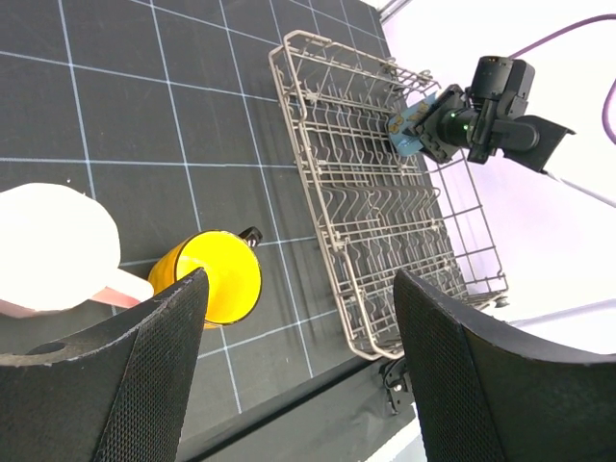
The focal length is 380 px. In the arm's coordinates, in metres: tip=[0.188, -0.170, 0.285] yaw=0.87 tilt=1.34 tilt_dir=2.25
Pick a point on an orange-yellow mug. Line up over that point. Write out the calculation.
Orange-yellow mug: pixel (227, 259)
Where the gripper would land: (114, 341)
Error right in the image ≈ 0.077 m
Error up in the image ≈ 0.081 m
Image right, in the arm's axes = (cos(yaw), sin(yaw)) = (cos(0.87), sin(0.87)) = (0.645, 0.764)
Image up, in the arm's axes = (-sin(yaw), cos(yaw)) = (-0.764, 0.645)
Move = error right × image right + error up × image up = 0.077 × (0.645, 0.764) + 0.081 × (-0.764, 0.645) = (-0.012, 0.111) m
New position = tip + move = (0.188, -0.170) + (-0.012, 0.111) = (0.176, -0.059) m
Distance to move = √((-0.012)² + 0.111²) = 0.112 m
Lined up already (within 0.02 m)? 0.112 ≥ 0.02, so no
